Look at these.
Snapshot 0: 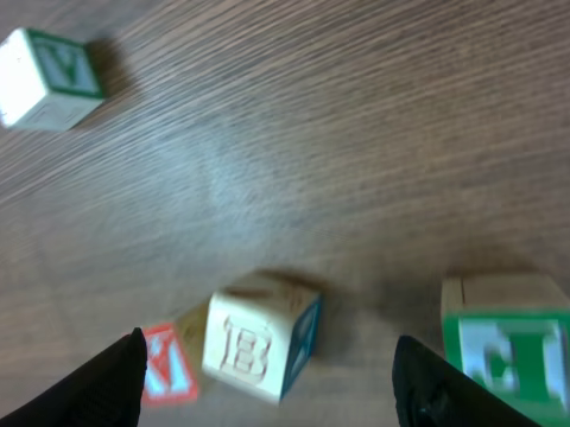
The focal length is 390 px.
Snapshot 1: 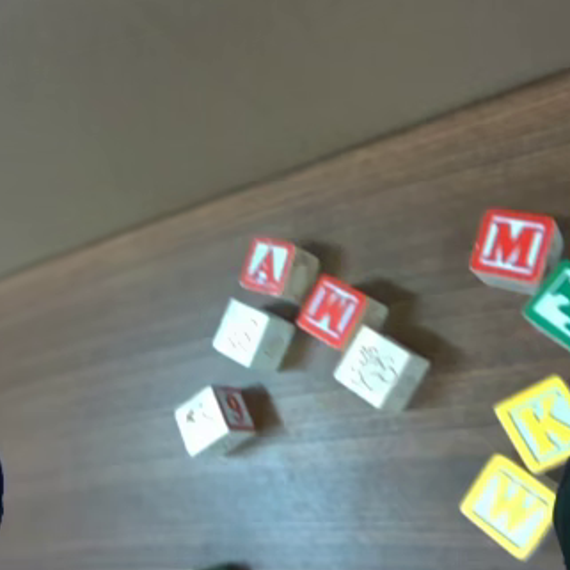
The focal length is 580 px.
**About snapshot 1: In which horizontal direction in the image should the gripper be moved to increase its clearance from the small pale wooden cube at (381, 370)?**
left

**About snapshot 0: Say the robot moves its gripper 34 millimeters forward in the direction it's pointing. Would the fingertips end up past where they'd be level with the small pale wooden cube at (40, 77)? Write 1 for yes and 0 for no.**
0

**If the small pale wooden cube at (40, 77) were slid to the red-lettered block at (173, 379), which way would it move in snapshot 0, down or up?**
down

